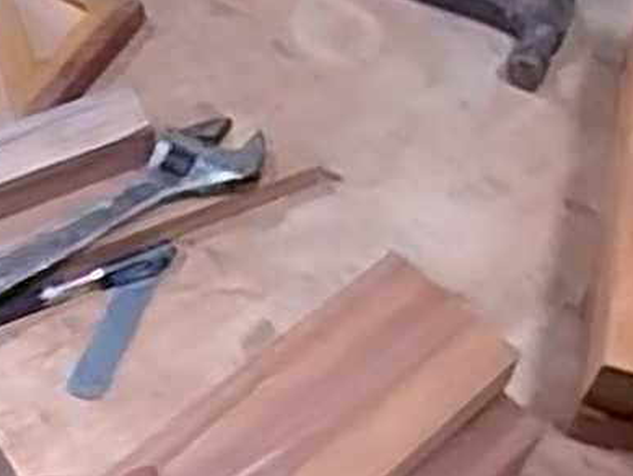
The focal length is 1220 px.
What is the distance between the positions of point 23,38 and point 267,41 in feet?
0.548

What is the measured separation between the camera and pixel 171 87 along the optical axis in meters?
0.826

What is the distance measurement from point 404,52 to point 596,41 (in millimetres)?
144

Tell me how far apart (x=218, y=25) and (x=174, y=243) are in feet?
0.645

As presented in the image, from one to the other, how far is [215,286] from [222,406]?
0.161m

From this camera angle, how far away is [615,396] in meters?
0.659

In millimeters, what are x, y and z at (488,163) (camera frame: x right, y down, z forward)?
(116, -50, 822)

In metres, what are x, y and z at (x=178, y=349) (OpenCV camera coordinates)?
(-0.081, 0.065, 0.714)

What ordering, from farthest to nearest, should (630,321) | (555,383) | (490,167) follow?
(490,167) > (555,383) > (630,321)

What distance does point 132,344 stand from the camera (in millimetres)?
707

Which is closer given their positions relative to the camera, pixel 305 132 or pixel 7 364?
pixel 7 364

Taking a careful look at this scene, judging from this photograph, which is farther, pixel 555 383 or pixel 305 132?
pixel 305 132

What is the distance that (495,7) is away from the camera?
873 millimetres

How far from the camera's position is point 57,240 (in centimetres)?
70.8

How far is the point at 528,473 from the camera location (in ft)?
2.215

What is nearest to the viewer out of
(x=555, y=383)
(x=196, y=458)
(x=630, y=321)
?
(x=196, y=458)

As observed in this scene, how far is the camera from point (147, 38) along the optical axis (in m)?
0.845

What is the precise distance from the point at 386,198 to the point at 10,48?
273mm

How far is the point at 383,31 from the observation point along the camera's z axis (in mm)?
876

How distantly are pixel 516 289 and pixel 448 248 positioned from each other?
0.051 metres

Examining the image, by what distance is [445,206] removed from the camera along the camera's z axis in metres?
0.802

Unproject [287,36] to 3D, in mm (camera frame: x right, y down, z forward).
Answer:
(-21, -142, 858)

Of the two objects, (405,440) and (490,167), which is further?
(490,167)
